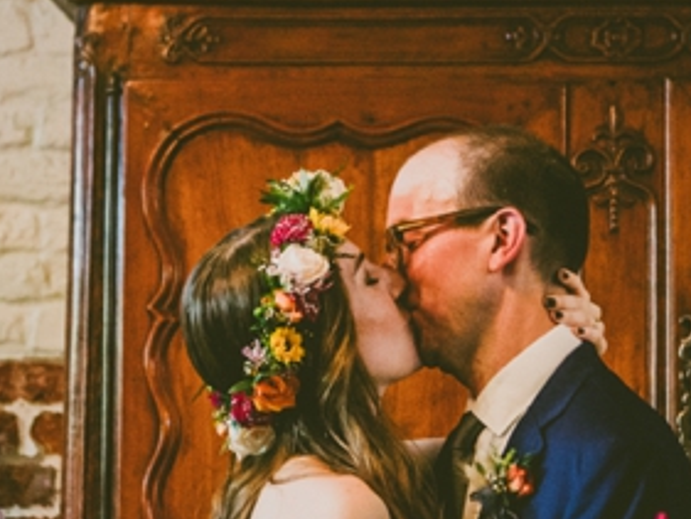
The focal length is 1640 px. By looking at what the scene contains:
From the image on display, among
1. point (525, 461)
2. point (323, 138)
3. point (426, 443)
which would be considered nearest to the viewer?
point (525, 461)

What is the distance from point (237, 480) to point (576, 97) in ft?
4.22

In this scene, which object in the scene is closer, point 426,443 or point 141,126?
point 426,443

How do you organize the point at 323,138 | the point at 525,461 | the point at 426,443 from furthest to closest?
the point at 323,138, the point at 426,443, the point at 525,461

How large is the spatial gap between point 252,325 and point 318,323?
87mm

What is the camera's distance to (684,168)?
3.07 m

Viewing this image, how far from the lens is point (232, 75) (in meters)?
3.20

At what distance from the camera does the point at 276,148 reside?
125 inches

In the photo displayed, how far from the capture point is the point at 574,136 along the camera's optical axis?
3.10m

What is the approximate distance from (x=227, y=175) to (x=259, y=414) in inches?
45.3

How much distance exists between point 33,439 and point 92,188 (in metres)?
0.84

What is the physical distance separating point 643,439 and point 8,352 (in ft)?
6.71

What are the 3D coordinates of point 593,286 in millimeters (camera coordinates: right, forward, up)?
(467, 3064, -50)

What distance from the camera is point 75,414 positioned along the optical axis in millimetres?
3104

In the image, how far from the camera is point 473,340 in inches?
94.4

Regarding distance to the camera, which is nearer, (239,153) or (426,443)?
(426,443)

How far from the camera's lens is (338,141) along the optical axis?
3.15m

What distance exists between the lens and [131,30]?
3.23 meters

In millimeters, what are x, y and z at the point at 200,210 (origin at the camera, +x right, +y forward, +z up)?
(-276, 3170, 93)

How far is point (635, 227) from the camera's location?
3.07 metres

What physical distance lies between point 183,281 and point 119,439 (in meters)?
0.32

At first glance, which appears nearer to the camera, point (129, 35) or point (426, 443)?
point (426, 443)

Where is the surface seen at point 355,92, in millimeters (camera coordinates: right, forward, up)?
(20, 3165, 318)
